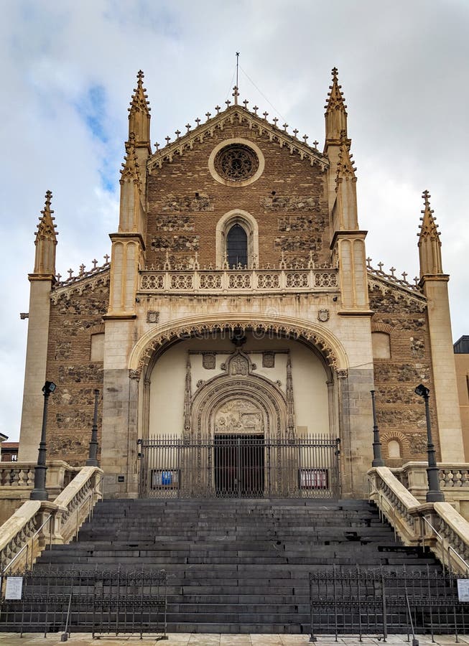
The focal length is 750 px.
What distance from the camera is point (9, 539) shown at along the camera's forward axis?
1503cm

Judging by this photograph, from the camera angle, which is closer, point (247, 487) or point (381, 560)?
point (381, 560)

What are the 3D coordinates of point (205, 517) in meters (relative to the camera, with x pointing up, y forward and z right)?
(-4.90, 18.75, -0.74)

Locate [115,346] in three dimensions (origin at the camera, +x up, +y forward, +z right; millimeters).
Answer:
(-774, 24734, -3930)

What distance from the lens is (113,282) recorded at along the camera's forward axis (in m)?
25.5

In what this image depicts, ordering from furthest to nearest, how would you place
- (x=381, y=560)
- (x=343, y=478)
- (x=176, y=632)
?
1. (x=343, y=478)
2. (x=381, y=560)
3. (x=176, y=632)

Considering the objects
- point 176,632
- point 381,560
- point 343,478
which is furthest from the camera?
point 343,478

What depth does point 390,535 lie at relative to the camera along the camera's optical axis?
17906mm

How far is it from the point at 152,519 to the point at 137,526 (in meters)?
0.60

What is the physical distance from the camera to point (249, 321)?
25.1m

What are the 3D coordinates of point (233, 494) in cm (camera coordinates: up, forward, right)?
(-569, 2480, -5)

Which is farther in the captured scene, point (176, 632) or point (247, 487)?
point (247, 487)

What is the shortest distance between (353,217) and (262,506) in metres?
11.2

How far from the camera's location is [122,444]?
2352cm

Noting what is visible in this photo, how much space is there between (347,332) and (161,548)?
1120cm

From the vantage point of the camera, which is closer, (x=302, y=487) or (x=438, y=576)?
(x=438, y=576)

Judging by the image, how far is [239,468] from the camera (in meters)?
23.7

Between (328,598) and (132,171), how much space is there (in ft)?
61.4

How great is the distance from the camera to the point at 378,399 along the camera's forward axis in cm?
2616

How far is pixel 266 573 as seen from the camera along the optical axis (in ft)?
48.3

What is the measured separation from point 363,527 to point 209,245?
14081 millimetres

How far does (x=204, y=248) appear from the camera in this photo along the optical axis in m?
29.1

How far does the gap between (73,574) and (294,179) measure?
20.2m
